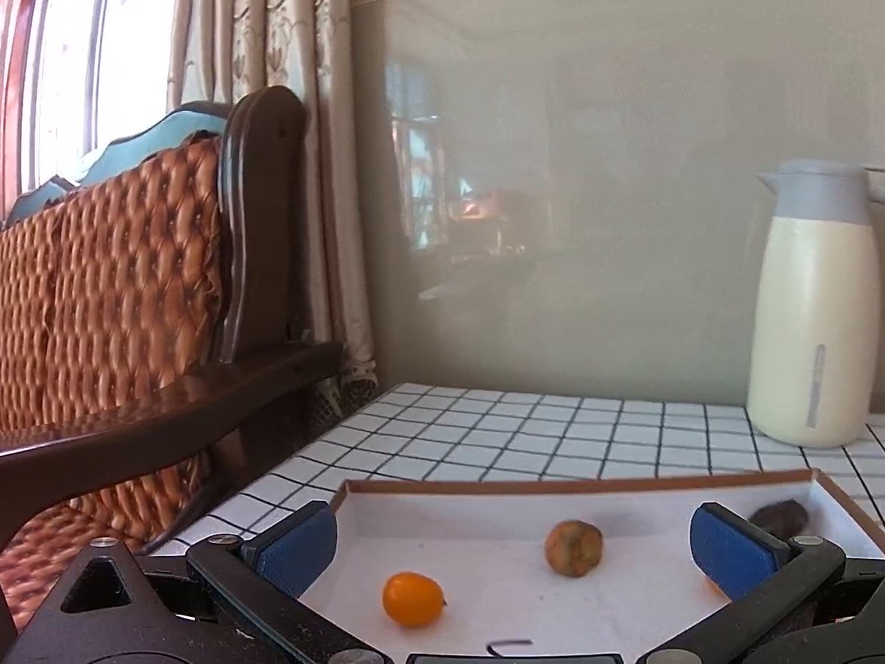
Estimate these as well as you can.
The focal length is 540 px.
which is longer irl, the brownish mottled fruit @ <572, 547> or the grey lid The grey lid
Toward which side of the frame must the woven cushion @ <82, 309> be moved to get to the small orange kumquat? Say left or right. Right
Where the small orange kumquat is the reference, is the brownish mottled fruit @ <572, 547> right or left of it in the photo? Right
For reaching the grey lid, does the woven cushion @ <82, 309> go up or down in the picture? Up
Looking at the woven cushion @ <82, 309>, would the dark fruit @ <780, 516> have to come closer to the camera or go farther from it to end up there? Farther
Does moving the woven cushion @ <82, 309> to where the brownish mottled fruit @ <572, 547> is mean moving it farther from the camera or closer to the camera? Closer
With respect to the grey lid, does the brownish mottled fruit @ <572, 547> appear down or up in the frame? Down
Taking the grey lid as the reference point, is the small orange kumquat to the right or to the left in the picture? Left
